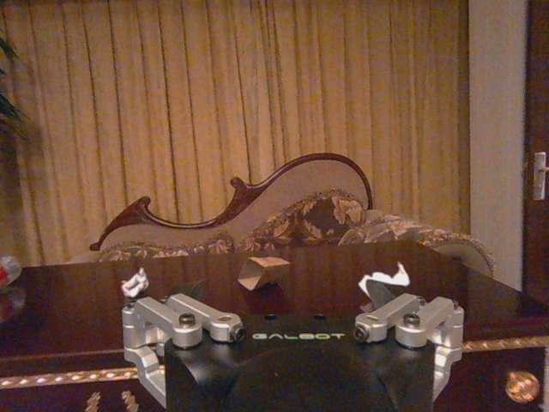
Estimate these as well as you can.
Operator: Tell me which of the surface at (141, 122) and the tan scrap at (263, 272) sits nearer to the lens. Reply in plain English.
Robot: The tan scrap at (263, 272), I think.
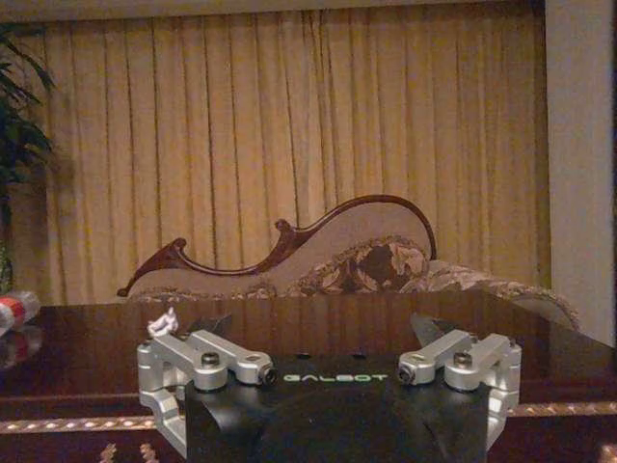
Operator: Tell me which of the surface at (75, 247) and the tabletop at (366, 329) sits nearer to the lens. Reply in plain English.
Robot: The tabletop at (366, 329), I think.
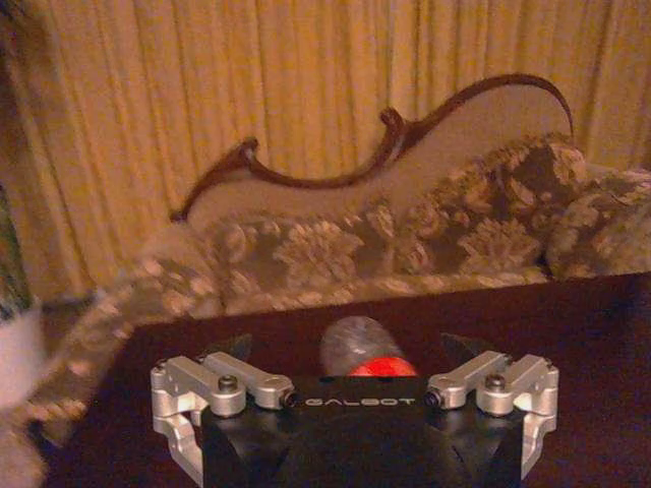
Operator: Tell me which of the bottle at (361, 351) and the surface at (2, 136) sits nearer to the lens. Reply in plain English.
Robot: The bottle at (361, 351), I think.
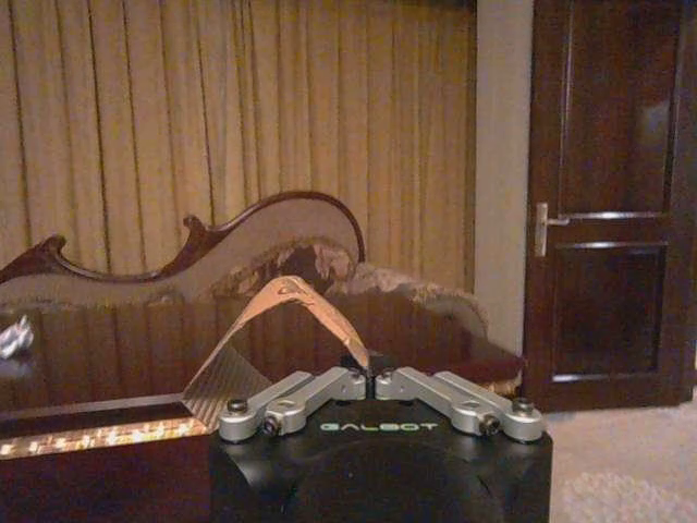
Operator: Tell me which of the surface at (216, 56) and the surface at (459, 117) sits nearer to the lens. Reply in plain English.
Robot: The surface at (216, 56), I think.
